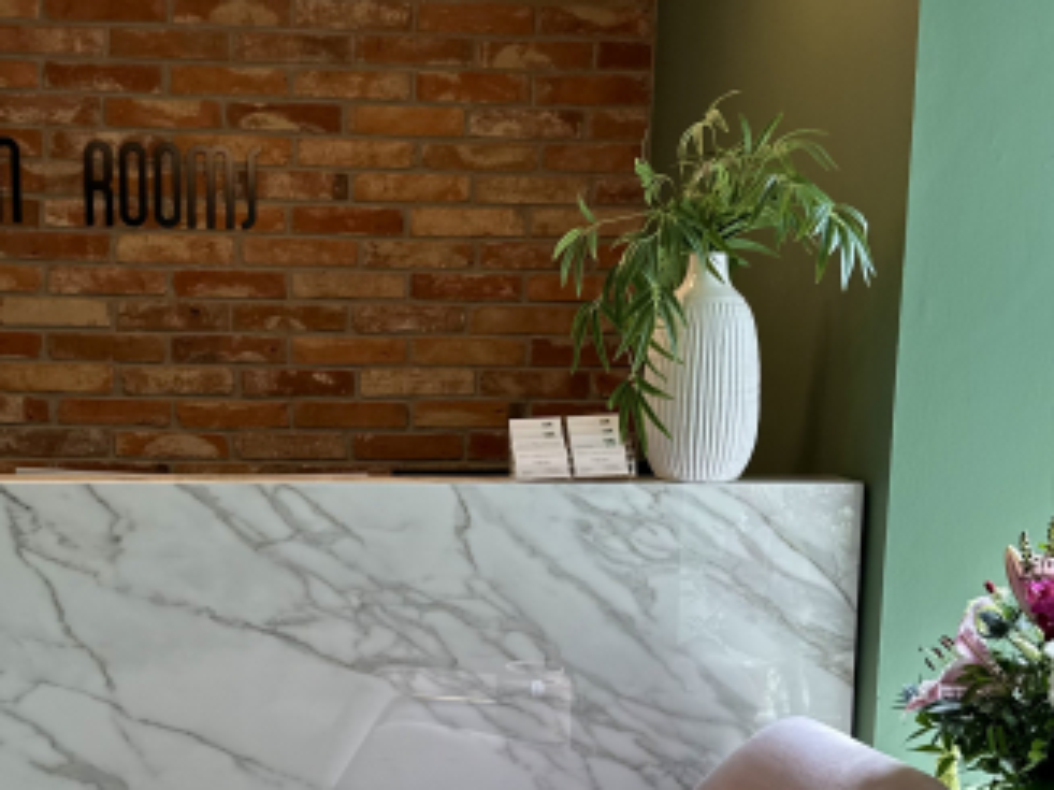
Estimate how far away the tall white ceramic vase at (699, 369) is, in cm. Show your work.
Edges: (722, 255), (695, 483)
Real size ≈ 33.0 cm
Size in the image = √((722 - 695)² + (483 - 255)²) = 230 px
Focal length ≈ 1460 px
Distance from the camera = focal length · real size / size in the image = 1460 · 33.0 / 230 = 209.5 cm
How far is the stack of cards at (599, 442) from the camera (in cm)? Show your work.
Edges: (569, 451), (629, 452)
Real size ≈ 9.0 cm
Size in the image = √((629 - 569)² + (452 - 451)²) = 60 px
Distance from the camera = focal length · real size / size in the image = 1460 · 9.0 / 60 = 219.0 cm
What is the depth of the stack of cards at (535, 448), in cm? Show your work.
Edges: (539, 417), (539, 480)
Real size ≈ 9.3 cm
Size in the image = 480 - 417 = 63 px
Distance from the camera = focal length · real size / size in the image = 1460 · 9.3 / 63 = 215.5 cm
